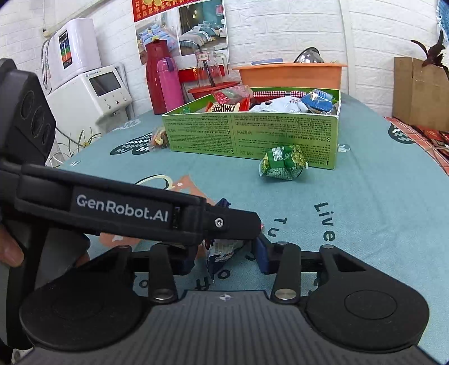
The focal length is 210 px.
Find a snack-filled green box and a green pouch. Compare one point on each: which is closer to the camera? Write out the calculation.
Snack-filled green box: pixel (252, 134), depth ≈ 26.4 cm
Green pouch: pixel (283, 163), depth ≈ 22.1 cm
Compare the depths: 22.1 < 26.4
Answer: green pouch
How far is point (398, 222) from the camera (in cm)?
14.2
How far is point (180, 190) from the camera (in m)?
0.252
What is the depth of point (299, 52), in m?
0.617
